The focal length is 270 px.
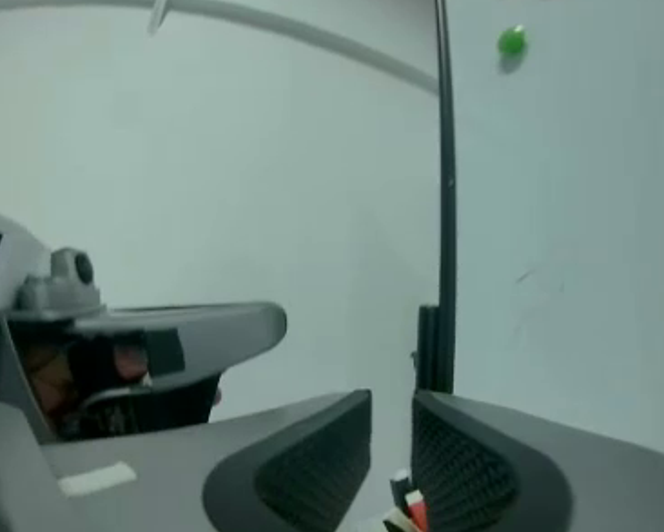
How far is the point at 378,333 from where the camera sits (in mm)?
851

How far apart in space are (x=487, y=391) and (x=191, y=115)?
99.0cm

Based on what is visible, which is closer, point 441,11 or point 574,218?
point 574,218

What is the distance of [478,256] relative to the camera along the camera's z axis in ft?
0.64

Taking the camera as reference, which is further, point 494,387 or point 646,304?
point 494,387

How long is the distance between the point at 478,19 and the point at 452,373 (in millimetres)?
359

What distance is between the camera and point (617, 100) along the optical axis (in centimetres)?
8.8

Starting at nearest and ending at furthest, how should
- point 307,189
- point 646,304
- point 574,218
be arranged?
point 646,304 → point 574,218 → point 307,189

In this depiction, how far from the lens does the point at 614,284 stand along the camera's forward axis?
9.6 cm

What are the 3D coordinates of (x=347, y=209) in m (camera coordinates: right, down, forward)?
(0.046, -0.181, 0.877)

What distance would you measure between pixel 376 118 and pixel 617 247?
101.8 cm

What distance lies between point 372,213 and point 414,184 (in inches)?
8.69

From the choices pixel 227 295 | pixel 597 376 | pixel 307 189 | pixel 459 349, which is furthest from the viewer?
pixel 307 189

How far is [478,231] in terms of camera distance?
196 millimetres

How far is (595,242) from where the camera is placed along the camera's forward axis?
0.11 m

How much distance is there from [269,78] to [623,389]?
111.3 cm

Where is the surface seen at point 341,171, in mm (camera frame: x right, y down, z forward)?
(25, -312, 888)

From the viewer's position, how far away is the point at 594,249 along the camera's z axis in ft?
0.35

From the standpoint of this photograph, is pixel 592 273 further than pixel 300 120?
No

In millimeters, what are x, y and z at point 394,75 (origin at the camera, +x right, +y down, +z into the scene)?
(229, -819, 1009)

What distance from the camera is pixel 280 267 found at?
80.0 centimetres

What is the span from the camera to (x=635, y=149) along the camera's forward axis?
0.08 meters

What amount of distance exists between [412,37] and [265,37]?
2.146 feet
